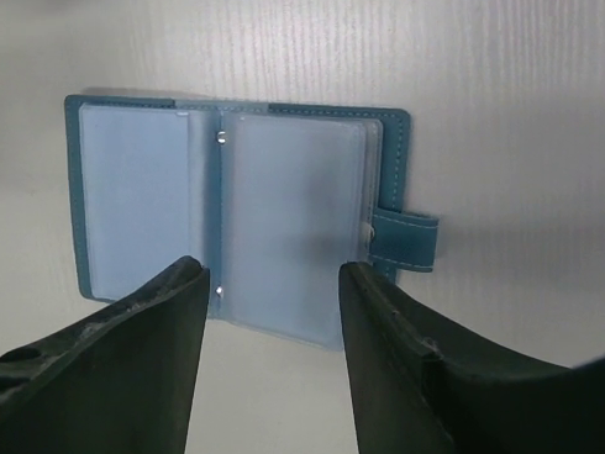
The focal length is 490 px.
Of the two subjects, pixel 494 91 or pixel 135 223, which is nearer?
pixel 494 91

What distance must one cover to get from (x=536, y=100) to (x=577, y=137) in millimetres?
19

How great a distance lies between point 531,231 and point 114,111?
7.10 inches

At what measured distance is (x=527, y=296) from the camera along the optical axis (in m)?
0.194

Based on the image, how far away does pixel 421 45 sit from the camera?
0.594 ft

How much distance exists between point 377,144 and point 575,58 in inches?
2.90

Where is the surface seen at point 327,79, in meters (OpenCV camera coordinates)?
(0.010, -0.059, 0.194)

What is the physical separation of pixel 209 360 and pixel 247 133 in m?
0.118

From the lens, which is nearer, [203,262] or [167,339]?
[167,339]

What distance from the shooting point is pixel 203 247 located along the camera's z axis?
0.216m

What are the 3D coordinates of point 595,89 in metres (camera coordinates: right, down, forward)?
(0.102, -0.048, 0.170)

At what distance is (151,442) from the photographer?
0.288ft

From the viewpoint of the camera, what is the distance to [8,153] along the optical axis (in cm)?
24.8

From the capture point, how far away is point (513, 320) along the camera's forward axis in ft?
0.648

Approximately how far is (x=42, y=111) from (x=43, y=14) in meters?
0.047

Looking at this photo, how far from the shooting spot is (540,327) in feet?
0.641

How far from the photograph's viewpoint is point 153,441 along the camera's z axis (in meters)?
0.090

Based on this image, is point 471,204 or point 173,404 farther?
point 471,204

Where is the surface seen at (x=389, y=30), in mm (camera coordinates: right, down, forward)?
(33, -75, 183)

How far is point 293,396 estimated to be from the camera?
235mm

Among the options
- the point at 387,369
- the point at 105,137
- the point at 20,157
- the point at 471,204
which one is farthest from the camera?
the point at 20,157

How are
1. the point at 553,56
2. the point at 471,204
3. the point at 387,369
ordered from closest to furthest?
1. the point at 387,369
2. the point at 553,56
3. the point at 471,204

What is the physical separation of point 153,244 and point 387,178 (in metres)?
0.110
